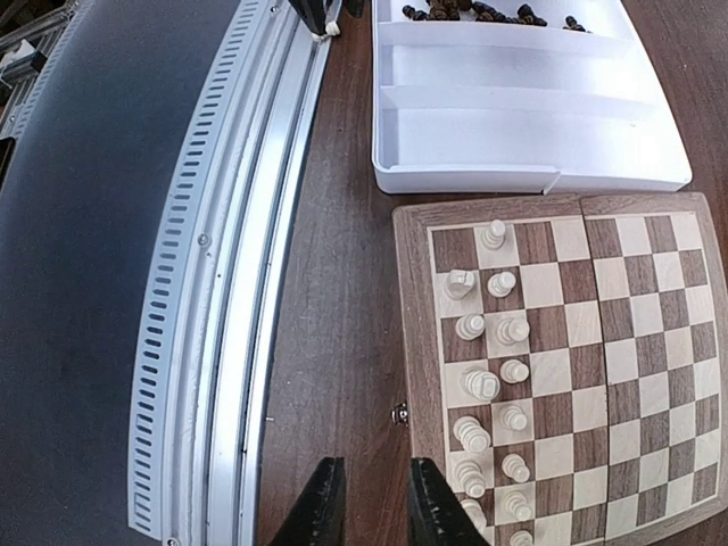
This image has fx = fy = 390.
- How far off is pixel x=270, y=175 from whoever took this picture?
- approx. 31.4 centimetres
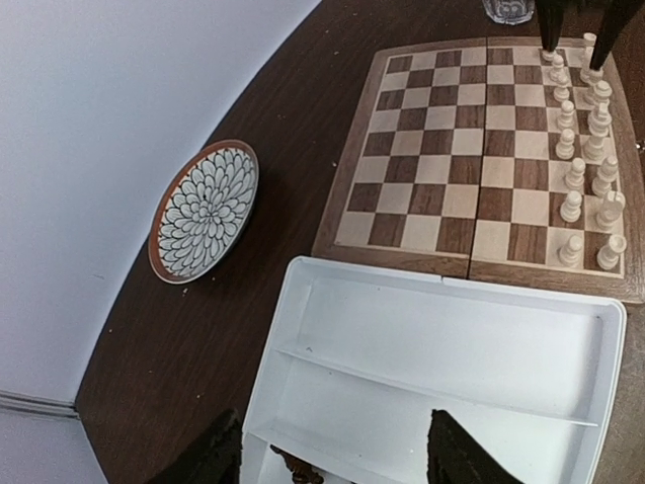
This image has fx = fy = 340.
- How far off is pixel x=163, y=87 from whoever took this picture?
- approx. 48.7 centimetres
